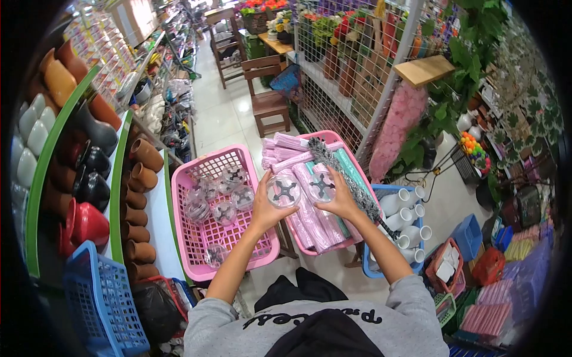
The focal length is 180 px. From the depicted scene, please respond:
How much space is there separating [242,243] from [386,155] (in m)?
0.696

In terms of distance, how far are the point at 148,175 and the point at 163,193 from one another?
0.137 m

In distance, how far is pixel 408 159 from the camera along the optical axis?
2.470 ft

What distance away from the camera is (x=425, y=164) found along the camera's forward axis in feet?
4.754

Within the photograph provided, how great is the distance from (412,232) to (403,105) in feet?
1.646

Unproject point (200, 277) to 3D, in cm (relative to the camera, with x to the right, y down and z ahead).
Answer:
(-26.8, 30.0, 43.4)

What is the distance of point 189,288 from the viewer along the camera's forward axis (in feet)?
2.080

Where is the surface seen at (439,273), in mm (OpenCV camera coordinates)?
(1040, 671, 810)

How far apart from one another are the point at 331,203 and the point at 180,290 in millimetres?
709

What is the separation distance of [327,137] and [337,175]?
1.102ft

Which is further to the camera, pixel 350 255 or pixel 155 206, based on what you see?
pixel 350 255

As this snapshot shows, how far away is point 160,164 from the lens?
896 mm

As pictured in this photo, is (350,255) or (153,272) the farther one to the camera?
(350,255)

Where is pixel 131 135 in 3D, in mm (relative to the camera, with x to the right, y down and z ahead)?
(-916, -241, 735)

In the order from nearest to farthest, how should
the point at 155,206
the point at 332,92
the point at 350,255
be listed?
the point at 155,206, the point at 332,92, the point at 350,255

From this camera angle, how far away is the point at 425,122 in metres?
0.564

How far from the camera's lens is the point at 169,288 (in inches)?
18.43

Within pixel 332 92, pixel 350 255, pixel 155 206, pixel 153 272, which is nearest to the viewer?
pixel 153 272

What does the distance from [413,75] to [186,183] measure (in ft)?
2.817

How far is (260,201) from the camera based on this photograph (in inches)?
16.57

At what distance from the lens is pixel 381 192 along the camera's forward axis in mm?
840

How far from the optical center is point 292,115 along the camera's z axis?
1757 millimetres

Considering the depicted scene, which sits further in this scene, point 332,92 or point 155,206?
point 332,92
